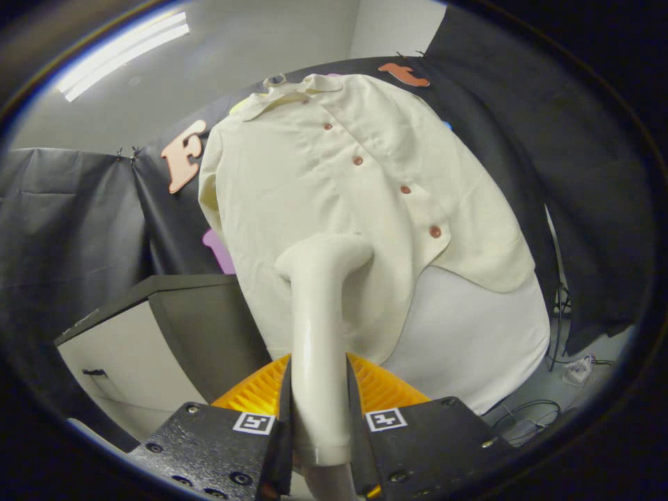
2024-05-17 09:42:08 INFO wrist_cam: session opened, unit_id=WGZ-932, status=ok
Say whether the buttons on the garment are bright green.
No, they aren't.
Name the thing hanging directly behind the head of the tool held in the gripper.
A cream shirt
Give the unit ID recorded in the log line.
WGZ-932
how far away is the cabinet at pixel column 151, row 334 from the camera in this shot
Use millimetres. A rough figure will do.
139
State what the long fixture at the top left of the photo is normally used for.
It is used to light up the room.
